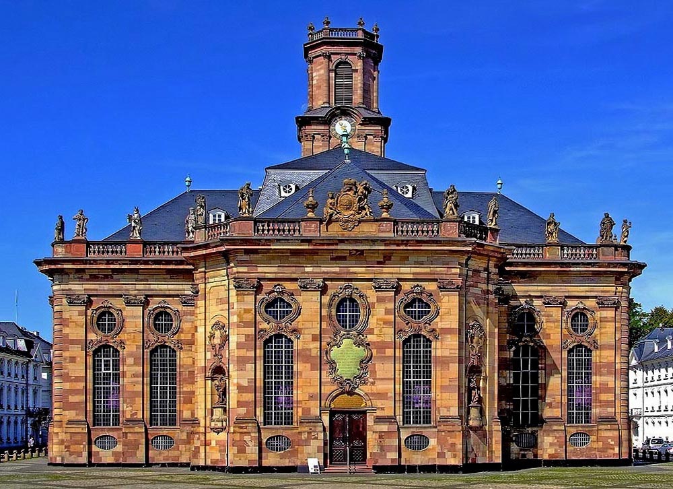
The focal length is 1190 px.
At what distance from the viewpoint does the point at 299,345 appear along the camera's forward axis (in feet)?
189

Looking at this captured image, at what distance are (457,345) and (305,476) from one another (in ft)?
32.5

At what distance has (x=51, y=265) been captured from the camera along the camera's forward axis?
6488 centimetres

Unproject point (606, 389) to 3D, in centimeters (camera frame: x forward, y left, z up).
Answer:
(6606, -1502, -808)

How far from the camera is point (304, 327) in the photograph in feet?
189

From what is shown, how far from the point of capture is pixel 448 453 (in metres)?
56.8

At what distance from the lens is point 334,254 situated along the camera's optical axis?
190ft

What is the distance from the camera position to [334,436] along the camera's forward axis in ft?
188

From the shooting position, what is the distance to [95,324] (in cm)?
6494

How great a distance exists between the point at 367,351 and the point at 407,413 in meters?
3.55

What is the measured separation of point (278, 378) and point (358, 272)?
21.2 ft

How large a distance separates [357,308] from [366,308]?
0.45 metres

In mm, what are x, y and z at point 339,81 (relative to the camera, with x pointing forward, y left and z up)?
(79750, -204, 10936)

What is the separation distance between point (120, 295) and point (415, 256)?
685 inches

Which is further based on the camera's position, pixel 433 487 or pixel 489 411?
pixel 489 411

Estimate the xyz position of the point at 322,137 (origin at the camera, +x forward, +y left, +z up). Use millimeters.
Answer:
(78938, 964, 7105)

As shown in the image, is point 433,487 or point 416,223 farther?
point 416,223

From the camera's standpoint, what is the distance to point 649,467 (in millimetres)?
64625

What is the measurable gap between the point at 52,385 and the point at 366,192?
20.8 meters

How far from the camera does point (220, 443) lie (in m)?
57.9

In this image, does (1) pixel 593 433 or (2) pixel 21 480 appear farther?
(1) pixel 593 433
